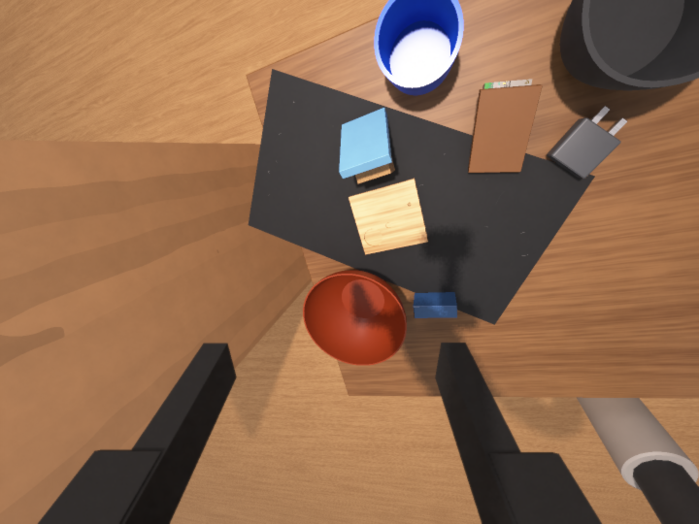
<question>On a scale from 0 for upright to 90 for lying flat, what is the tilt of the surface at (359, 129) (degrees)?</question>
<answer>37°.</answer>
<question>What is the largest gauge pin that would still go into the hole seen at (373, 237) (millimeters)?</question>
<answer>27 mm.</answer>
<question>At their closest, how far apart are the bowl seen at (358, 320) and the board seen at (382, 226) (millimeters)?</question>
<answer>28 mm.</answer>
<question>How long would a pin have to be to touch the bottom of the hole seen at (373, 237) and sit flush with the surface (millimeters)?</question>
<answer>3 mm.</answer>
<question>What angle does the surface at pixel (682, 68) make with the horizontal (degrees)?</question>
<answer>82°.</answer>
